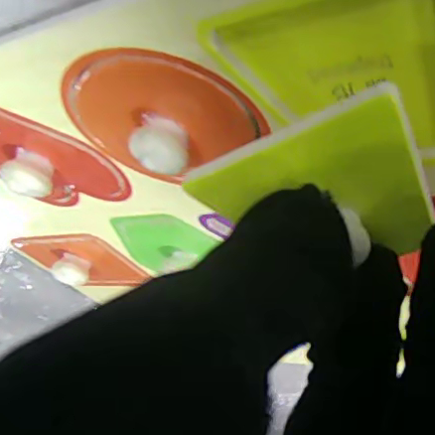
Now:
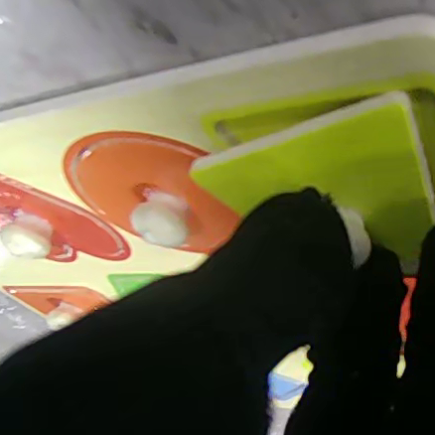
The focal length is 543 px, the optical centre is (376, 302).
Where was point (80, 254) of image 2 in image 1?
[82, 196]
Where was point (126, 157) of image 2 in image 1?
[123, 78]
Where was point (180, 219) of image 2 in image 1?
[179, 145]
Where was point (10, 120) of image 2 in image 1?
[6, 45]
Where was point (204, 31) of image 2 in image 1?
out of view
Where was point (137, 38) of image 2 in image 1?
out of view
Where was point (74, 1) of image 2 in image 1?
out of view
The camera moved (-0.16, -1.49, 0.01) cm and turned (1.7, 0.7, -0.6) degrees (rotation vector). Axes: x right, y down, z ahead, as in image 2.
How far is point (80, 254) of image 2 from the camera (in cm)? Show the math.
Same point in image 1: (82, 196)
Lens distortion: small
Without the rotation = (82, 196) rotated by (-1.7, -0.7, 0.6) degrees = (76, 209)
Parallax in y = 209 − 254 = -45 px
Pixels from centre = 209 − 302 = -93 px
Depth = (focal length × move down − pixels from centre × move ahead) ÷ parallax = (543 × (-1.49) − (-93) × 0.01) ÷ (-45) = (-809.07 − (-0.93)) ÷ (-45) = -808.14 ÷ (-45) = 18.0 cm
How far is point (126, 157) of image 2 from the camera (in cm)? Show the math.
Same point in image 1: (123, 78)
Lens distortion: small
Without the rotation = (123, 78) rotated by (-1.7, -0.7, 0.6) degrees = (120, 93)
Parallax in y = 93 − 157 = -64 px
Pixels from centre = 93 − 302 = -209 px
Depth = (focal length × move down − pixels from centre × move ahead) ÷ parallax = (543 × (-1.49) − (-209) × 0.01) ÷ (-64) = (-809.07 − (-2.09)) ÷ (-64) = -806.98 ÷ (-64) = 12.6 cm
